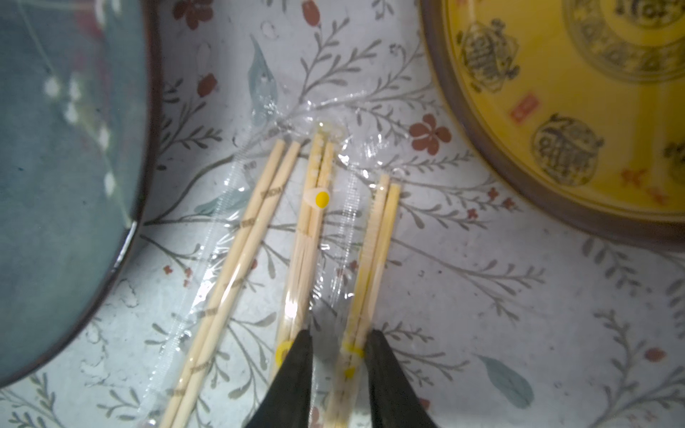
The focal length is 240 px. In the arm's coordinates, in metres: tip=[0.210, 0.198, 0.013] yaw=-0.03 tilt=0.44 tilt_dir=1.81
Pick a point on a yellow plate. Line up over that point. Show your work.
Yellow plate: pixel (562, 81)
Spot straight below the gripper: (342, 341)
Offset right in the image ≈ 0.076 m
Offset up in the image ≈ 0.092 m
Image right, in the arm's axes = (cos(yaw), sin(yaw)) = (cos(-0.03), sin(-0.03)) = (1.000, -0.030)
Image up, in the arm's axes = (-sin(yaw), cos(yaw)) = (0.030, 1.000)
Move = offset right · image right + offset up · image up = 0.076 · (1.000, -0.030) + 0.092 · (0.030, 1.000) = (0.079, 0.090) m
Goal = tip + move = (0.210, 0.198) + (0.079, 0.090) = (0.289, 0.288) m
Distance to move = √(0.079² + 0.090²) = 0.120 m
Lined up before the move (within 0.02 m)? 0.120 ≥ 0.02, so no
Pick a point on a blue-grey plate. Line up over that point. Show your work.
Blue-grey plate: pixel (79, 61)
Spot straight below the gripper: (342, 341)
Offset right in the image ≈ -0.100 m
Offset up in the image ≈ 0.102 m
Image right, in the arm's axes = (cos(yaw), sin(yaw)) = (cos(-0.03), sin(-0.03)) = (1.000, -0.030)
Image up, in the arm's axes = (-sin(yaw), cos(yaw)) = (0.030, 1.000)
Move = offset right · image right + offset up · image up = -0.100 · (1.000, -0.030) + 0.102 · (0.030, 1.000) = (-0.097, 0.105) m
Goal = tip + move = (0.210, 0.198) + (-0.097, 0.105) = (0.113, 0.303) m
Distance to move = √((-0.097)² + 0.105²) = 0.143 m
Lined up before the move (within 0.02 m)? 0.143 ≥ 0.02, so no
